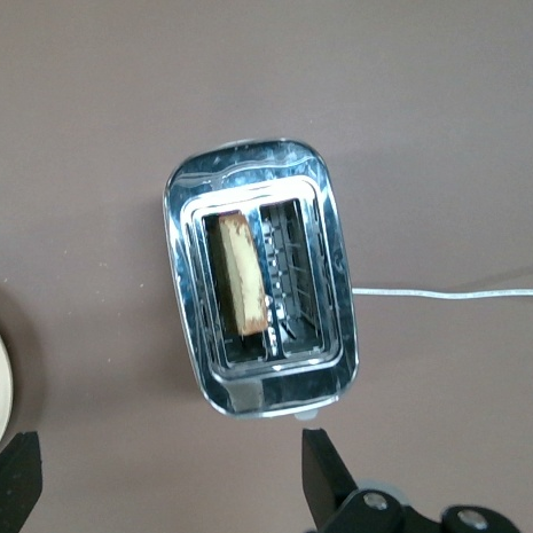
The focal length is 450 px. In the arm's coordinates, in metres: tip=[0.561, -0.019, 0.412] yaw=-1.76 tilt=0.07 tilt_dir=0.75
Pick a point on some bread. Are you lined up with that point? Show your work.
Bread: at (242, 273)
Spot straight below the gripper: (202, 324)
Error right in the picture ~ 0.035 m
Error up in the picture ~ 0.047 m
Picture right, in the arm's axes = (cos(yaw), sin(yaw)) = (cos(-1.76), sin(-1.76)) = (-0.188, -0.982)
Picture up, in the arm's axes = (-sin(yaw), cos(yaw)) = (0.982, -0.188)
Move = error right * picture right + error up * picture up = 0.035 * (-0.188, -0.982) + 0.047 * (0.982, -0.188) = (0.040, -0.043) m
Target = tip + move = (0.561, -0.019) + (0.040, -0.043) = (0.601, -0.062) m
Distance to move = sqrt(0.040**2 + (-0.043)**2) = 0.059 m
Lined up (within 0.02 m)? 0.059 >= 0.02, so no
